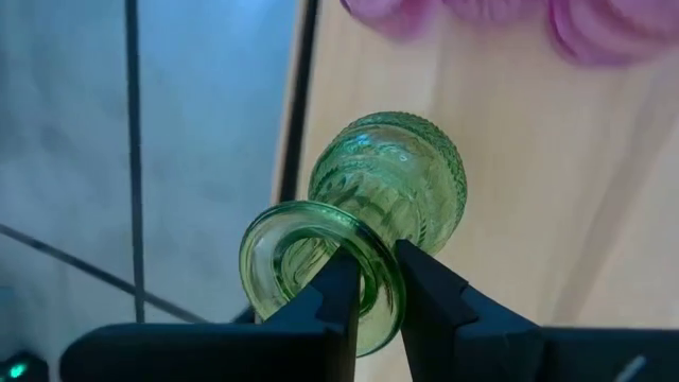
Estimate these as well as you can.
Query: Tell me the distance between the camera and the green vase at [393, 196]. A rough figure will do.
Result: 12 centimeters
Query: Let me know the depth of the spot at pixel [639, 75]. A rough figure will do.
Result: 19 centimeters
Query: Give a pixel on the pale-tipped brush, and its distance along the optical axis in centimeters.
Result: not in this picture
Query: camera to the spot at pixel [595, 40] distance pls
A rough figure will do.
Result: 19 centimeters
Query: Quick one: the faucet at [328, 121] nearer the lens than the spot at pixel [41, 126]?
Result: faucet not found
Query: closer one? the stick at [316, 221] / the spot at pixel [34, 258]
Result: can't see any stick
